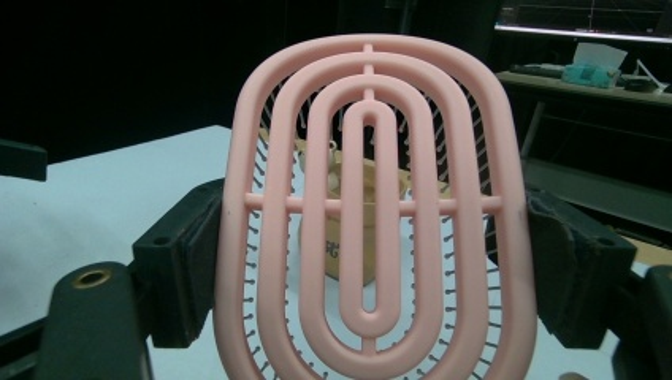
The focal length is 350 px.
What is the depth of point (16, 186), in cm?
37.8
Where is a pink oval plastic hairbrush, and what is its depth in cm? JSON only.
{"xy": [401, 81], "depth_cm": 8.4}
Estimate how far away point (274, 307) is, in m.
0.075
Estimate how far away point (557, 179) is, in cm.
147.9
